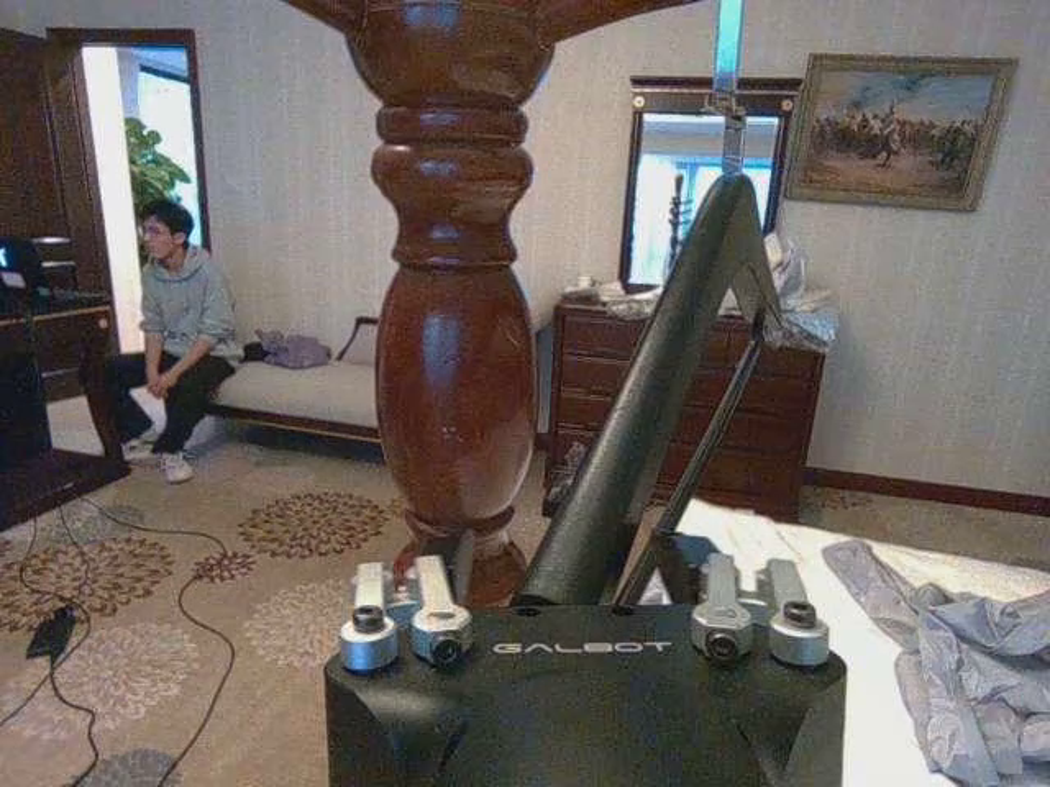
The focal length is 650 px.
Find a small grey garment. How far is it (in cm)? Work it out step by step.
Pixel: (292, 351)
Edge pixels: (264, 346), (330, 357)
Span in the image = √((330 − 264)² + (357 − 346)²) = 67 px
Physical span ≈ 34.5 cm
Distance from the camera = focal length × physical span / span in the image = 650 × 34.5 / 67 = 334.7 cm
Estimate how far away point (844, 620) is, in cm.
113.4
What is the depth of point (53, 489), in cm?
261.2
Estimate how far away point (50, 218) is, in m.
3.58
